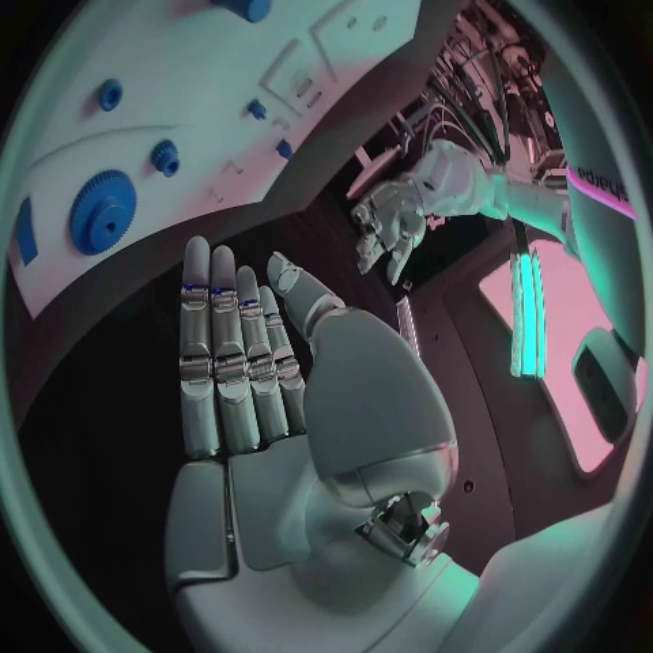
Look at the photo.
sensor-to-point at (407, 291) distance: 297 cm.
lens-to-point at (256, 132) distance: 17 cm.
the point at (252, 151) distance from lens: 19 cm.
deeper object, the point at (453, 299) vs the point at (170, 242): The point at (453, 299).
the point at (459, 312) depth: 205 cm.
